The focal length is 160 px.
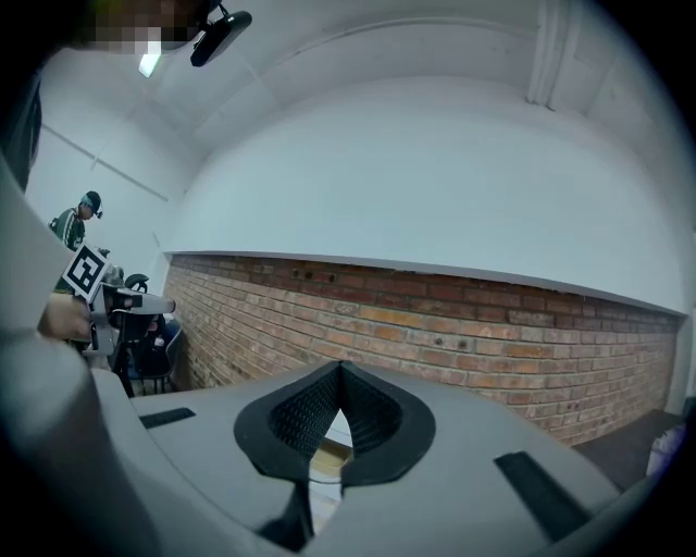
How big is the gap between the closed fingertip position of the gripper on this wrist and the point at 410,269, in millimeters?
503

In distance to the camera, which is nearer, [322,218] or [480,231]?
[480,231]

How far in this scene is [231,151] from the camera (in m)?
1.39

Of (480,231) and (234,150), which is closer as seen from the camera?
(480,231)

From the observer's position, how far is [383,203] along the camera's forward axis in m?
0.57

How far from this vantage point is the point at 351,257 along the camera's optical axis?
564mm

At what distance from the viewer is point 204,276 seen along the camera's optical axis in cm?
112.8

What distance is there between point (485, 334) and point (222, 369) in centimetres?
138.2

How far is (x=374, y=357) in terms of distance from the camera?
0.57 metres

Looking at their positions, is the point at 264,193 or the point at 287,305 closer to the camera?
the point at 287,305

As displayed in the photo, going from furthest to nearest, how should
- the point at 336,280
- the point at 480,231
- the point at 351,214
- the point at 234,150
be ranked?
the point at 234,150
the point at 336,280
the point at 351,214
the point at 480,231

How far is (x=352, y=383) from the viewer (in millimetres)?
91

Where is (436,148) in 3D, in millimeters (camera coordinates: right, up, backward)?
(400, 567, -559)

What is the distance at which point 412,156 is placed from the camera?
1.922 ft

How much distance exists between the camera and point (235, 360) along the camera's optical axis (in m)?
0.80

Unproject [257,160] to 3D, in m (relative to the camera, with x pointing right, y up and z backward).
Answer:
(-0.683, 0.905, -1.025)

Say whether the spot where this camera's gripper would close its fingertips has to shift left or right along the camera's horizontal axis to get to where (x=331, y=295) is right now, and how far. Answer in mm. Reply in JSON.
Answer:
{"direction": "left", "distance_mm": 55}

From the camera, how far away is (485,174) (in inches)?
18.23

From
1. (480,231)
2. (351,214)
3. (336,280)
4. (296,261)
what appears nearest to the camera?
(480,231)

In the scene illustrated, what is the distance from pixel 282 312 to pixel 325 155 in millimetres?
849

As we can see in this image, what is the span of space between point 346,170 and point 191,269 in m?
1.68

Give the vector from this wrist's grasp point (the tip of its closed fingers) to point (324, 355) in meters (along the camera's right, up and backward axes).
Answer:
(-0.079, -0.266, -0.527)

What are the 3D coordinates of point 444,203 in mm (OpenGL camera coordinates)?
(342, 255, -494)

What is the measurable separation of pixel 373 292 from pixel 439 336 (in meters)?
0.29

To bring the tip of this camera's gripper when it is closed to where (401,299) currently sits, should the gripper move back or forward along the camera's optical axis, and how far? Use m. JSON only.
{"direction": "forward", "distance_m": 0.487}

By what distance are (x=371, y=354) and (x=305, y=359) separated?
29.0 centimetres

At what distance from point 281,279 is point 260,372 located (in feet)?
1.64
